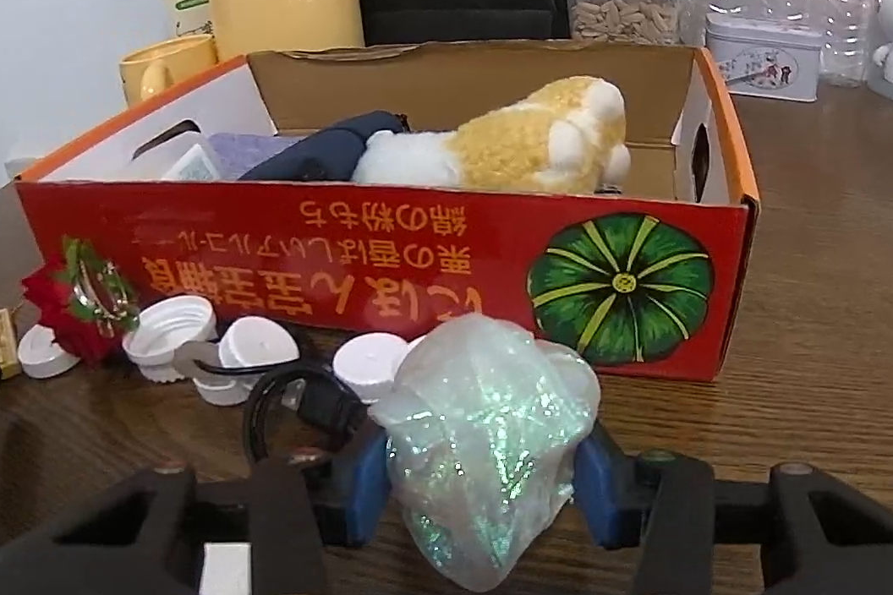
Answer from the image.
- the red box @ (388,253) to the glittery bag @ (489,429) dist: 10.6 cm
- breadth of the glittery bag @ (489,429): 4.4 cm
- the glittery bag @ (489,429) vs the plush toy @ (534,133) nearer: the glittery bag
